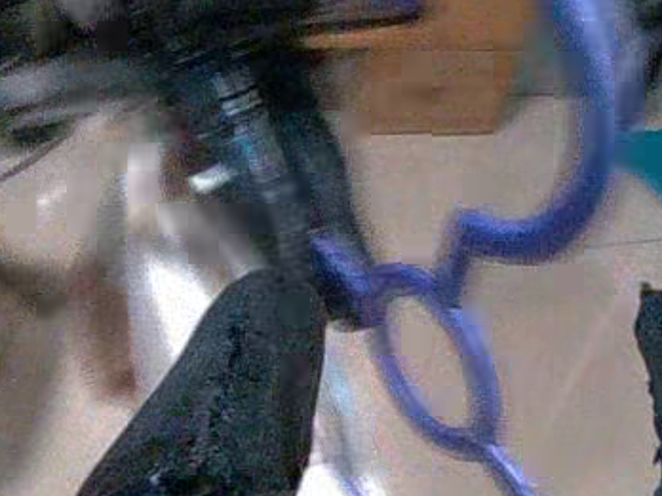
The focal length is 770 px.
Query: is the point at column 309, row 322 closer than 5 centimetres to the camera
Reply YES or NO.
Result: NO
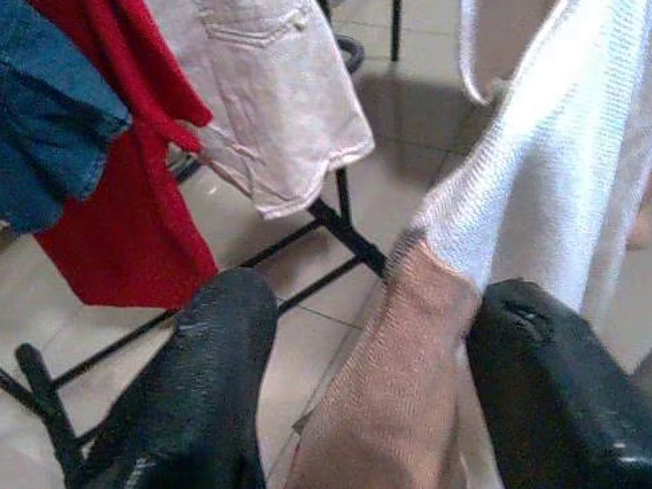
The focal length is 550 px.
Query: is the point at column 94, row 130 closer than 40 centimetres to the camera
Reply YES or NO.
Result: NO
